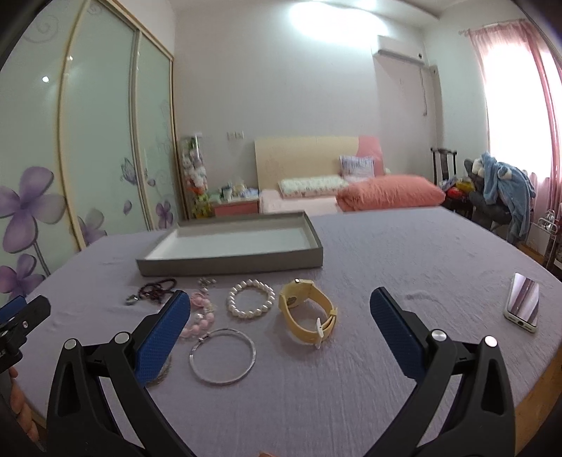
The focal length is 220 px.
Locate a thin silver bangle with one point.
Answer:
(222, 354)

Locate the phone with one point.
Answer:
(524, 305)

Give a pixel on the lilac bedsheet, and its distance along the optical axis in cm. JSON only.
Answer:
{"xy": [404, 253], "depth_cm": 34.9}

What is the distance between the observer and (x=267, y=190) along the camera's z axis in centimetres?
231.7

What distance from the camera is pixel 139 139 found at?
1318 millimetres

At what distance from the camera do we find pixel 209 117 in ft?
6.816

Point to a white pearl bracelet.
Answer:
[250,298]

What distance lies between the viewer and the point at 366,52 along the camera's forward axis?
6.225 ft

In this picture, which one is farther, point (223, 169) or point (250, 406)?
point (223, 169)

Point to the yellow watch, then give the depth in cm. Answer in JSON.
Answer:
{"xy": [307, 310], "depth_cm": 24.9}

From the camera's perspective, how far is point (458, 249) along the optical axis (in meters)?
0.329

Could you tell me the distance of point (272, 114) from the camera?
2.139m

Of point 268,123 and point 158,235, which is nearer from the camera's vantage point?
point 158,235

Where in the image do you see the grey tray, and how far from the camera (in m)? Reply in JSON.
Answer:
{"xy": [232, 262], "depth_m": 0.326}

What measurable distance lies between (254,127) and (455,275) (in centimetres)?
231.2

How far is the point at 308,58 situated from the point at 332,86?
44.1 centimetres

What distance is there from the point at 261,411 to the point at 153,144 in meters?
2.058

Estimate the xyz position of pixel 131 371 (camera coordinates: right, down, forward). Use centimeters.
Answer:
(-4.7, 4.4, 4.4)

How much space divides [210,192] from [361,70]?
237.4cm

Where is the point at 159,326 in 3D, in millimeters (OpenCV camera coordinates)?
(-51, 41, 74)

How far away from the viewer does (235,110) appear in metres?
2.085

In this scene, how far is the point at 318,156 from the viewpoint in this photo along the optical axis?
2.266 m

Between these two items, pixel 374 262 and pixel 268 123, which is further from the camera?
pixel 268 123
